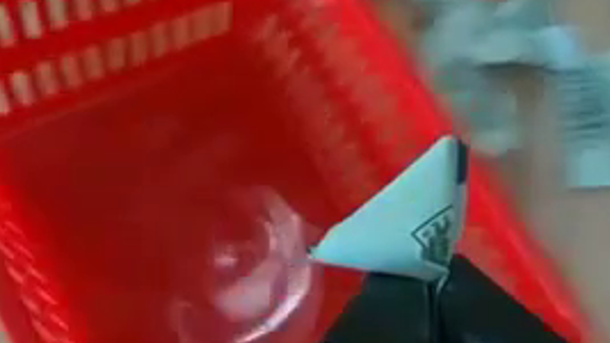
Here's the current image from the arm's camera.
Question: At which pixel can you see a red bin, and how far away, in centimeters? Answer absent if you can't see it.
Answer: 90,69, 22 centimeters

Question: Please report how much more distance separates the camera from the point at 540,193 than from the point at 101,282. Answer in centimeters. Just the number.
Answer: 4

